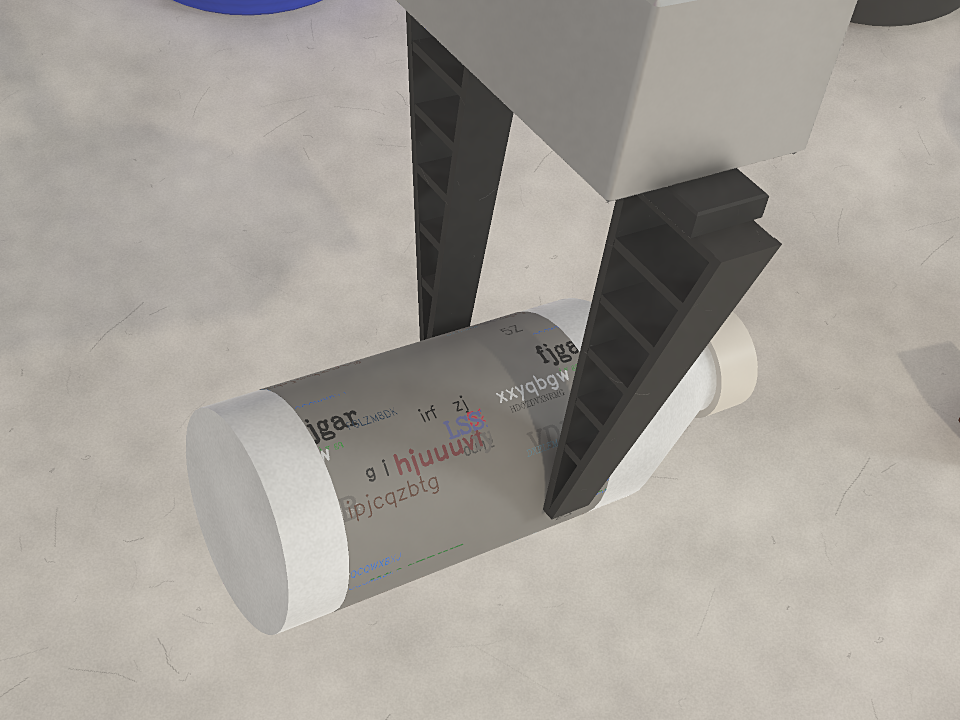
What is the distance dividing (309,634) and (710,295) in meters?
0.258

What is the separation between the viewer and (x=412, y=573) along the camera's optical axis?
0.335m

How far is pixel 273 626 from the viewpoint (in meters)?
0.326

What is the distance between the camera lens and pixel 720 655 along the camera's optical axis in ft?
1.594

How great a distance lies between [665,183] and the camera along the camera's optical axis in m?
0.264

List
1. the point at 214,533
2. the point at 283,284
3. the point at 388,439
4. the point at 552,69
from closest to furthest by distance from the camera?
the point at 552,69 → the point at 388,439 → the point at 214,533 → the point at 283,284

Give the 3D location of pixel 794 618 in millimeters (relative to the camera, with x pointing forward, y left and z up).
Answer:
(496, -109, -89)

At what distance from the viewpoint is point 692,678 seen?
48.0cm

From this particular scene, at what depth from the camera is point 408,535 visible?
0.324 metres

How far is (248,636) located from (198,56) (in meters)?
0.307

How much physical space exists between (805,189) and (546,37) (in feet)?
1.285

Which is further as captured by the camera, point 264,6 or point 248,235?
point 264,6

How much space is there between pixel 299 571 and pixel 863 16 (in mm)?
494

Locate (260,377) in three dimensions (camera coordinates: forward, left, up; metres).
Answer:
(0.555, 0.085, -0.007)

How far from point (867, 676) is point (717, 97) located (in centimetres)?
28.7

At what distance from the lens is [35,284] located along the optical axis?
1.906 feet

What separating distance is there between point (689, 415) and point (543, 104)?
0.133m

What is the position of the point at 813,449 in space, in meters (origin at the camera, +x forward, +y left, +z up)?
(0.541, -0.126, -0.034)

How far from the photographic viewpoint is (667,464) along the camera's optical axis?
1.755 ft

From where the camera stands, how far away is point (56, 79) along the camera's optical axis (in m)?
0.660

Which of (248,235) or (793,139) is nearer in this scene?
(793,139)

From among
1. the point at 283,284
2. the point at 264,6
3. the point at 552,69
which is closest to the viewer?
the point at 552,69
